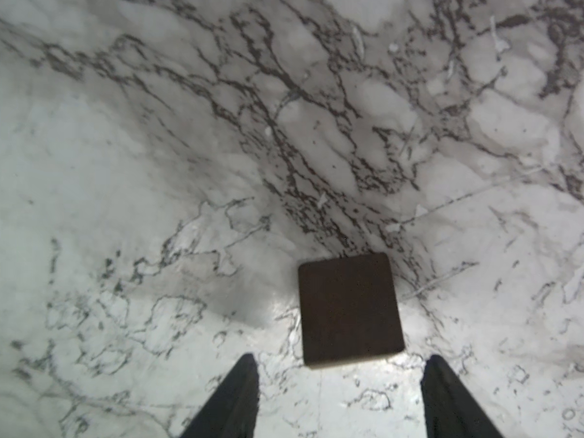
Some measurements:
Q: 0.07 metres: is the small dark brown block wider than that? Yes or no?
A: no
